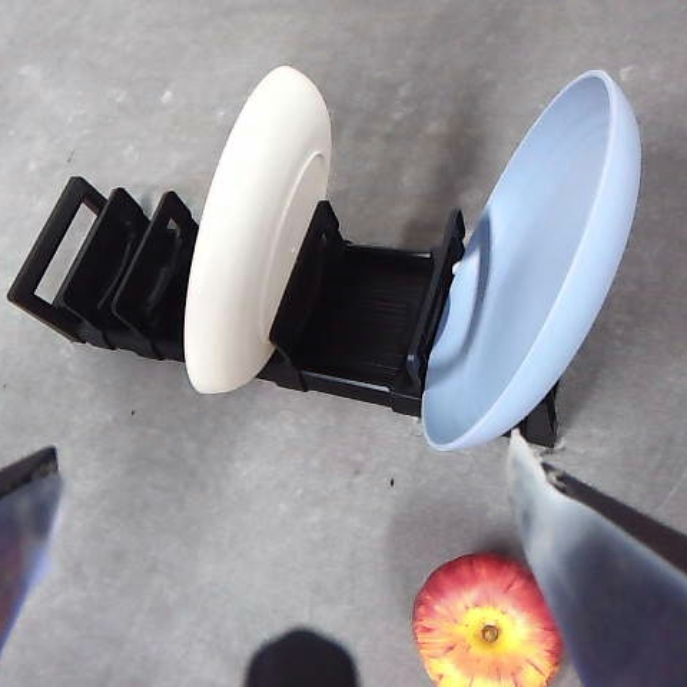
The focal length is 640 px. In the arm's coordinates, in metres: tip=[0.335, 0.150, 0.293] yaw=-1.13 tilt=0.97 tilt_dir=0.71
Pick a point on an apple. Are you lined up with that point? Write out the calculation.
Apple: at (488, 623)
Spot straight below the gripper: (444, 621)
Gap right in the image ≈ 0.019 m
Gap up in the image ≈ -0.001 m
Image right, in the arm's axes = (cos(yaw), sin(yaw)) = (cos(-1.13), sin(-1.13)) = (0.427, -0.904)
Image up, in the arm's axes = (-sin(yaw), cos(yaw)) = (0.904, 0.427)
Move = gap right · image right + gap up · image up = 0.019 · (0.427, -0.904) + (-0.001) · (0.904, 0.427) = (0.007, -0.018) m
New position = tip + move = (0.335, 0.150) + (0.007, -0.018) = (0.342, 0.132) m
Length of the move = √(0.007² + (-0.018)²) = 0.019 m
Lined up (within 0.02 m)? 0.019 < 0.02, so yes
